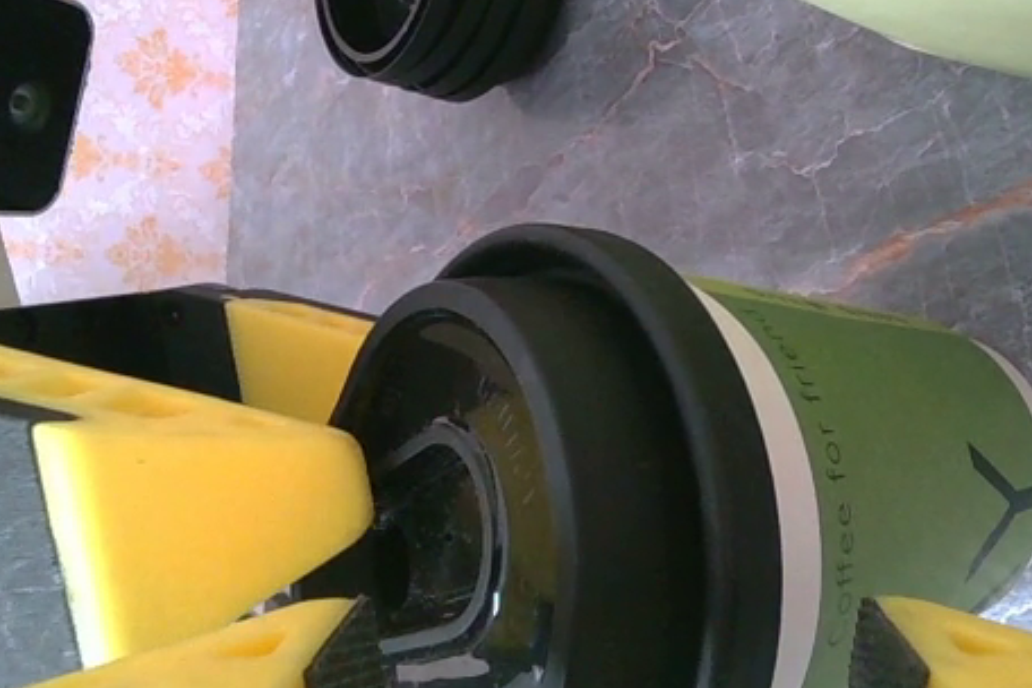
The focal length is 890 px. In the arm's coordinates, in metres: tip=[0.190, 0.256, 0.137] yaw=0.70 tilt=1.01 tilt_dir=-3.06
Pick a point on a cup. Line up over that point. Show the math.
Cup: pixel (874, 449)
Where the gripper would land: (678, 622)
Error right in the image ≈ -0.003 m
Error up in the image ≈ 0.017 m
Image right, in the arm's axes = (cos(yaw), sin(yaw)) = (cos(0.70), sin(0.70)) = (0.765, 0.644)
Image up, in the arm's axes = (-sin(yaw), cos(yaw)) = (-0.644, 0.765)
Move = error right · image right + error up · image up = -0.003 · (0.765, 0.644) + 0.017 · (-0.644, 0.765) = (-0.013, 0.011) m
Target = tip + move = (0.190, 0.256) + (-0.013, 0.011) = (0.177, 0.267) m
Distance to move = √((-0.013)² + 0.011²) = 0.017 m
Lined up before the move (within 0.02 m)? 0.017 < 0.02, so yes
